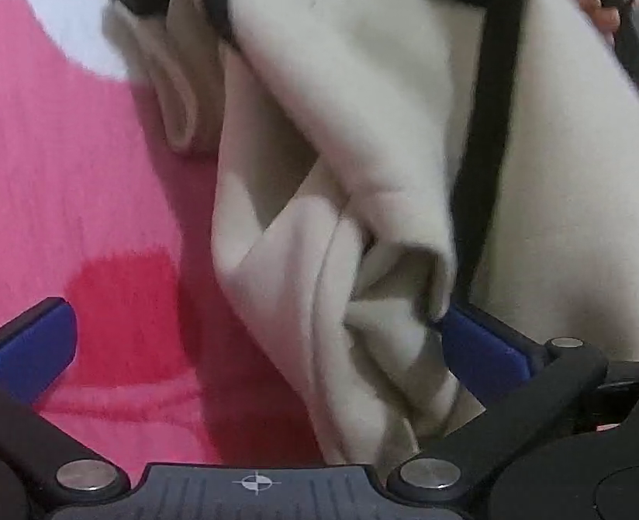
1. If I'm looking through this camera, how far away is point <175, 208> in centimetres? No need to be exact.
About 20 cm
2. Which of point <96, 228> and point <314, 88> is the camera farther from?
Point <96, 228>
3. Is point <558, 416> less than 4 cm away from where the picture was taken?
Nope
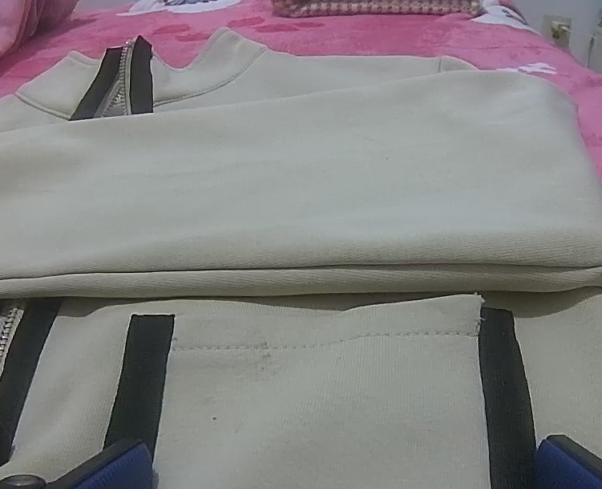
4. If I'm looking through this camera, how far away is point <296, 318> in centimetres? No need to be exact.
About 19 cm
5. Which of point <187, 28> and point <174, 59> is the camera farther from?
Point <187, 28>
6. Is point <447, 342> less than 10 cm away from where the picture was taken?
Nope
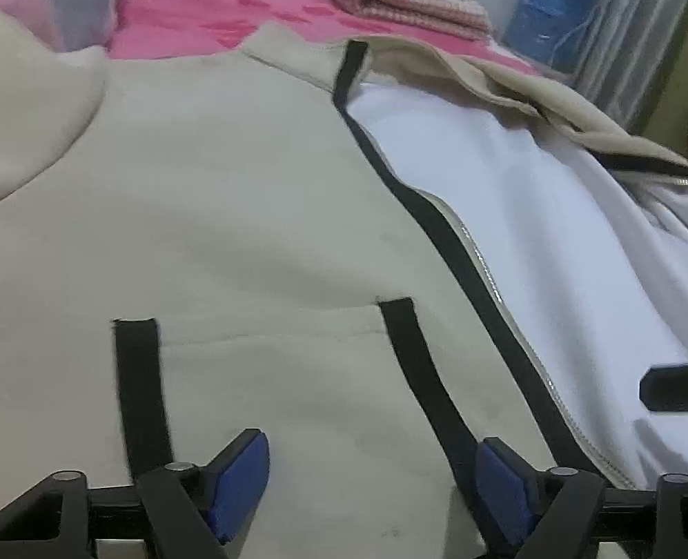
7. If I'm looking through this camera, how far away is point <420, 519> in centimetres? No need to be exact.
About 14 cm
8. Which of point <283, 13> and point <494, 2> is the camera farther from?
Point <494, 2>
9. Is point <308, 410> less than 41 cm away from where the picture was taken?
Yep
